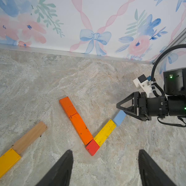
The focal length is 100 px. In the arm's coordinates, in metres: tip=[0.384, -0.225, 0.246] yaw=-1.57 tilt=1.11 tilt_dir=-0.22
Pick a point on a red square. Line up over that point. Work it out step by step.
Red square: at (92, 147)
Spot straight below the gripper: (69, 164)
Offset right in the image ≈ 0.054 m
Offset up in the image ≈ 0.038 m
Image right, in the arm's axes = (cos(yaw), sin(yaw)) = (cos(-1.57), sin(-1.57)) = (0.001, -1.000)
Image up, in the arm's axes = (-sin(yaw), cos(yaw)) = (1.000, 0.001)
Move = offset right × image right + offset up × image up = 0.054 × (0.001, -1.000) + 0.038 × (1.000, 0.001) = (0.038, -0.054) m
Target = tip + move = (0.384, -0.225) + (0.038, -0.054) = (0.422, -0.279) m
Distance to move = √(0.038² + (-0.054)²) = 0.066 m
Lined up before moving (within 0.02 m)? 0.066 ≥ 0.02, so no
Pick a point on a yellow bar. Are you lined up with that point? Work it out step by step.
Yellow bar: at (105, 132)
Spot straight below the gripper: (69, 164)
Offset right in the image ≈ 0.093 m
Offset up in the image ≈ 0.080 m
Image right, in the arm's axes = (cos(yaw), sin(yaw)) = (cos(-1.57), sin(-1.57)) = (0.001, -1.000)
Image up, in the arm's axes = (-sin(yaw), cos(yaw)) = (1.000, 0.001)
Move = offset right × image right + offset up × image up = 0.093 × (0.001, -1.000) + 0.080 × (1.000, 0.001) = (0.080, -0.093) m
Target = tip + move = (0.384, -0.225) + (0.080, -0.093) = (0.464, -0.318) m
Distance to move = √(0.080² + (-0.093)²) = 0.123 m
Lined up (within 0.02 m)? 0.123 ≥ 0.02, so no
